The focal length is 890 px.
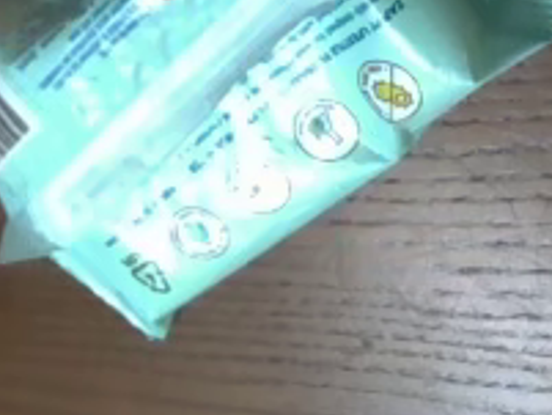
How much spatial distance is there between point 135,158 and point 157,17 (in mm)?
30

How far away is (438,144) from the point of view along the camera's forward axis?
181 mm

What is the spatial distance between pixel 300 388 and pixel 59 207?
0.236ft

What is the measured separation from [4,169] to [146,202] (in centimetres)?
3.1

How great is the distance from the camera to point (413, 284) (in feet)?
0.64

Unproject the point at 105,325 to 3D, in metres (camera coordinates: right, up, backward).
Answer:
(-0.042, -0.030, -0.235)

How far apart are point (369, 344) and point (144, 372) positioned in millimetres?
64

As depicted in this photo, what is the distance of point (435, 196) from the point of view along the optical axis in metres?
0.18

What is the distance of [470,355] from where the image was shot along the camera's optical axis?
0.20 meters

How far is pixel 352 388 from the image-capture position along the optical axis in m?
0.21

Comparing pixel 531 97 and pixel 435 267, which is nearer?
pixel 531 97

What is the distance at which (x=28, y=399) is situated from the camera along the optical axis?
10.08 inches

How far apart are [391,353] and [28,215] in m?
0.08

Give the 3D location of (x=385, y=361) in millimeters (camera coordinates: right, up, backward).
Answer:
(26, -36, -205)

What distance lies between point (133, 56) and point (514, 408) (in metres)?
0.11

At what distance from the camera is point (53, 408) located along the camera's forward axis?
254mm

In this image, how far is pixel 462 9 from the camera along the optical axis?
151 millimetres

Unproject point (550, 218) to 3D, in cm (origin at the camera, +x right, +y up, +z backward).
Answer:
(5.6, -0.2, -17.7)

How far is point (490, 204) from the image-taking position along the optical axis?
0.18 m
